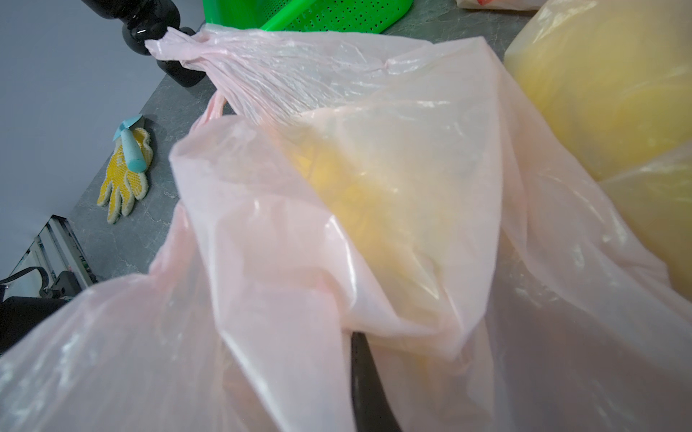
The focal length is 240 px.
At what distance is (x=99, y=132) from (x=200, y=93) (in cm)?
26.8

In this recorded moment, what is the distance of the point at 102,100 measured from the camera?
19.95 inches

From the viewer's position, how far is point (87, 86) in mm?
485

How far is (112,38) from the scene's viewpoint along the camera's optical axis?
49.2cm

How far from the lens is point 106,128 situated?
0.523 meters

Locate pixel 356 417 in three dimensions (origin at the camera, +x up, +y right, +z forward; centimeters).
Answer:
(-5.3, 0.2, 6.6)

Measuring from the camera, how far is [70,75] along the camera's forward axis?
0.465 metres

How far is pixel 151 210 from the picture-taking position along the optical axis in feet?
1.242

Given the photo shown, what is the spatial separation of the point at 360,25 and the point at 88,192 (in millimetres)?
618

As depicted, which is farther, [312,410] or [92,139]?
[92,139]

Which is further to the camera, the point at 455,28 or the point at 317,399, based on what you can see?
the point at 455,28

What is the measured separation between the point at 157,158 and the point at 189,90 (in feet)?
0.473

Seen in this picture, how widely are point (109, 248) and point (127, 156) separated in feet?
0.469

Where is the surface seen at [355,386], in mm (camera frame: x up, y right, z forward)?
(-48, 2, 71)

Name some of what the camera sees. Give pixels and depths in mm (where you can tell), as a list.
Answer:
- pink bag [299,262]
- glove [123,175]: 431 mm

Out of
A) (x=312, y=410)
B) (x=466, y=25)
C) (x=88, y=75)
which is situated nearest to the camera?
(x=312, y=410)

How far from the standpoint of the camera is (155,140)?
1.504ft

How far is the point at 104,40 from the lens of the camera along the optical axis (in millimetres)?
485
